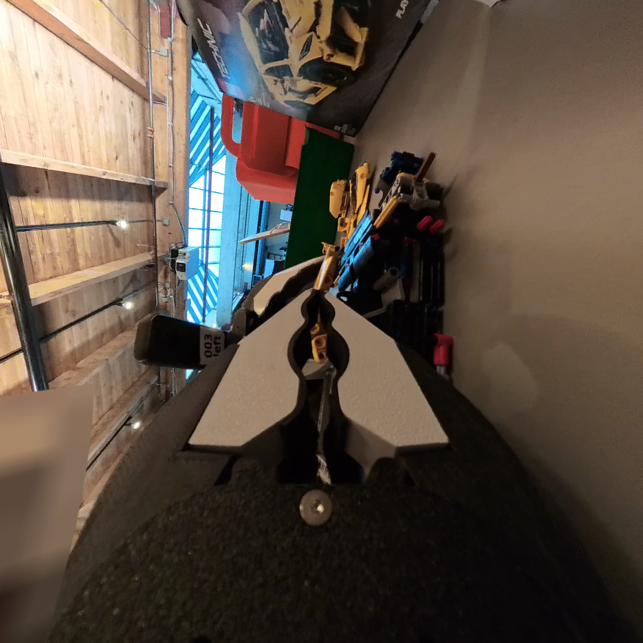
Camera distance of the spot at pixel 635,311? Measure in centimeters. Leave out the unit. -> 6.7
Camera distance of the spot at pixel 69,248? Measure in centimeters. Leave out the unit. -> 336.3
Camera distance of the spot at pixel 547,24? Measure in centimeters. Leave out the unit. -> 10.9
